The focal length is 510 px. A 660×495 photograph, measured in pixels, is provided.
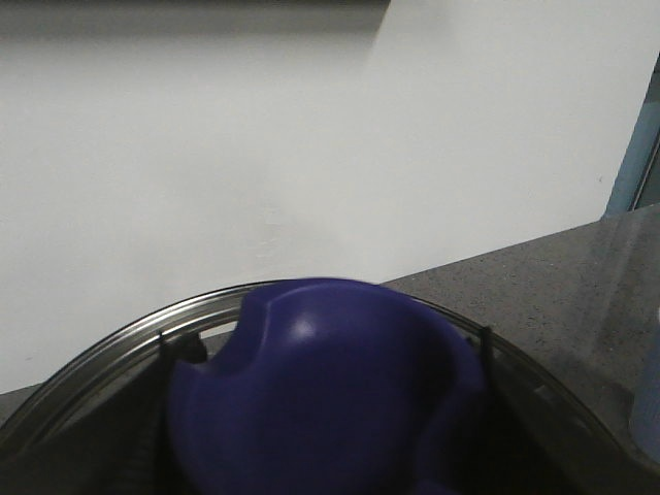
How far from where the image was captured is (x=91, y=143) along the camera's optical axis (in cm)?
33.6

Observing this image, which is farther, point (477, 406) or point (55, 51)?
point (55, 51)

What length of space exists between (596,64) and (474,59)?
0.167 metres

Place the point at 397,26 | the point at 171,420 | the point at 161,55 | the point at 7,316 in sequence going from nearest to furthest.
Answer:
the point at 171,420 < the point at 161,55 < the point at 7,316 < the point at 397,26

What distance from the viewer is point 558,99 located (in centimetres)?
53.6

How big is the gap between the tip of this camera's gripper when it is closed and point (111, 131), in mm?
283

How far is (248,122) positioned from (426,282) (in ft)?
0.904

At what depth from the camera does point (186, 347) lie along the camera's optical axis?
4.95 inches

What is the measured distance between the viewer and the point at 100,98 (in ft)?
1.076

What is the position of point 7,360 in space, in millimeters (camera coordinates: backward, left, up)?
(-377, 237, -98)

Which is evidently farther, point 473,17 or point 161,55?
point 473,17

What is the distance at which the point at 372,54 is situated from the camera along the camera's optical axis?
1.352 feet

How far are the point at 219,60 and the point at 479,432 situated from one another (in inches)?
12.59

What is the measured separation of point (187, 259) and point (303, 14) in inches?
8.19

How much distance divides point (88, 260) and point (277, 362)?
0.310 meters

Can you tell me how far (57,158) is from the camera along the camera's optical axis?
1.084 ft

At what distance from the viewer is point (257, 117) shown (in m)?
0.386

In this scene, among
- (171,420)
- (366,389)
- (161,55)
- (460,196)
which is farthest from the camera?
(460,196)

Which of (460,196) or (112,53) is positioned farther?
(460,196)

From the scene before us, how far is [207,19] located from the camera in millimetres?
341

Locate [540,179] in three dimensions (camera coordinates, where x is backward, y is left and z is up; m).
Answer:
(-0.591, -0.243, 0.055)

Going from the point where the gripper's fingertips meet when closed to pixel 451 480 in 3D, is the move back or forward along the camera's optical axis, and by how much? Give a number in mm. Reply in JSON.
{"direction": "back", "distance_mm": 29}

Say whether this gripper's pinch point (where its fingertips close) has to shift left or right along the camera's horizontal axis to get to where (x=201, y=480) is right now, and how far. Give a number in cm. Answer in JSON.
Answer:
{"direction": "left", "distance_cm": 2.0}

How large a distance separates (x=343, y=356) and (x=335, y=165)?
13.32 inches

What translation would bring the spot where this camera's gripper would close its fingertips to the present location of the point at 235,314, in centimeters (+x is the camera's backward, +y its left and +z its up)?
(-3.7, 2.8, 0.7)

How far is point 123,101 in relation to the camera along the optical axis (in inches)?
13.21

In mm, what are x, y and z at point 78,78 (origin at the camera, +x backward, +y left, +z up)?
(-318, 156, 92)
